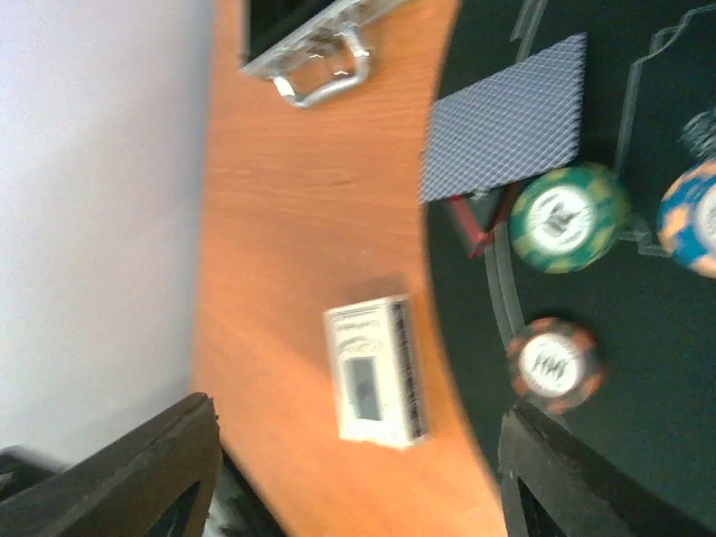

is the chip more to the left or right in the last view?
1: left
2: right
2

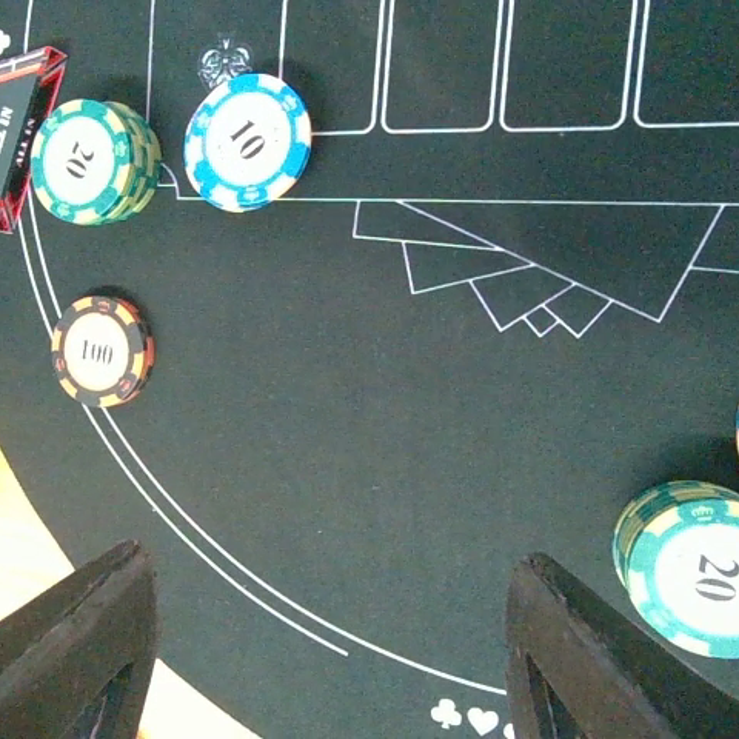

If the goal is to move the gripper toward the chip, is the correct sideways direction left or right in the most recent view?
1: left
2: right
1

